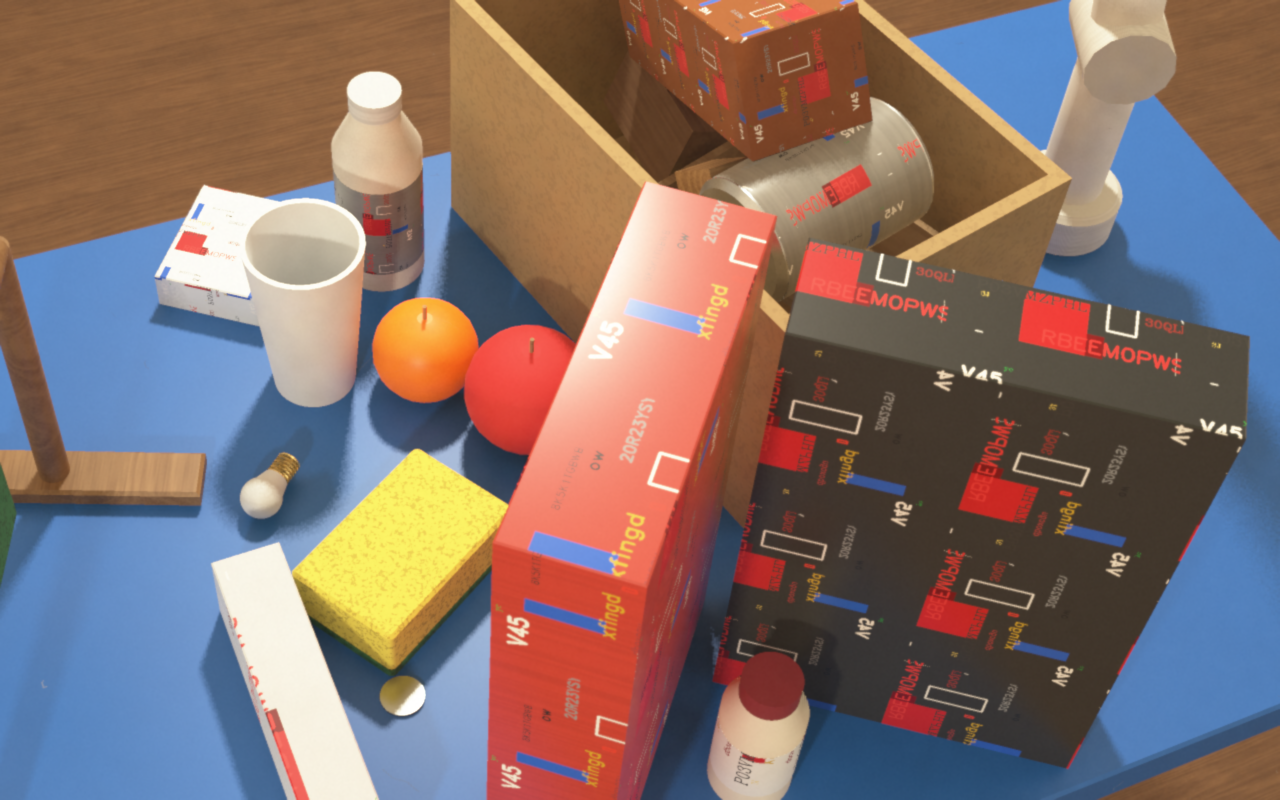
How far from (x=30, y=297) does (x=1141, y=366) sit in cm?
66.9

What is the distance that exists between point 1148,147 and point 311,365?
59.6 cm

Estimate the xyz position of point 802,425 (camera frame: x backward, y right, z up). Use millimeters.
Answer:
(-810, 70, -11)

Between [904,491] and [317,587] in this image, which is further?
[317,587]

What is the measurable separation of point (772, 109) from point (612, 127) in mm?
277

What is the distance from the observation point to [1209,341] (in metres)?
0.783

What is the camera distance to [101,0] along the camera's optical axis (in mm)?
2410

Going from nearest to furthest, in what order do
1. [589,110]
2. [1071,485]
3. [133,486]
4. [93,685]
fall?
[1071,485]
[93,685]
[133,486]
[589,110]

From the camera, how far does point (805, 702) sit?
906mm

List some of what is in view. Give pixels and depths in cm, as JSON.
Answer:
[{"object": "coin", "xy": [402, 696], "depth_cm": 96.8}, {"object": "can", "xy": [834, 190], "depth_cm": 96.7}]

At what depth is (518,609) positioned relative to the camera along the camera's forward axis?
702 mm

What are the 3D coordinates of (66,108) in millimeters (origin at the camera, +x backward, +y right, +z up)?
(-2283, -699, 355)

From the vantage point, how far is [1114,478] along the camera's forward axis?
2.588 ft

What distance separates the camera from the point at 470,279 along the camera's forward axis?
1154 mm

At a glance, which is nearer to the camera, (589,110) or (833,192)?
(833,192)

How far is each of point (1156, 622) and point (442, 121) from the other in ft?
4.807

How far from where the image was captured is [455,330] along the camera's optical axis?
1060 millimetres

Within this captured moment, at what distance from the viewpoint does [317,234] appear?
1.045m
